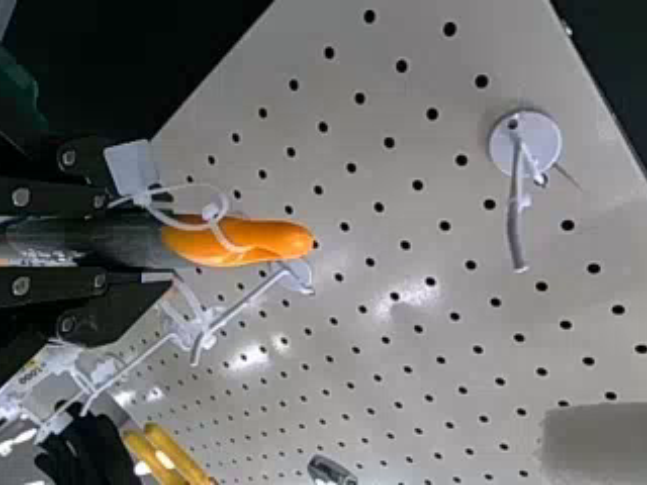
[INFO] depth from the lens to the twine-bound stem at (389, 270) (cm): Not found
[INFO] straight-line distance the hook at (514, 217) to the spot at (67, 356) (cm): 34.7
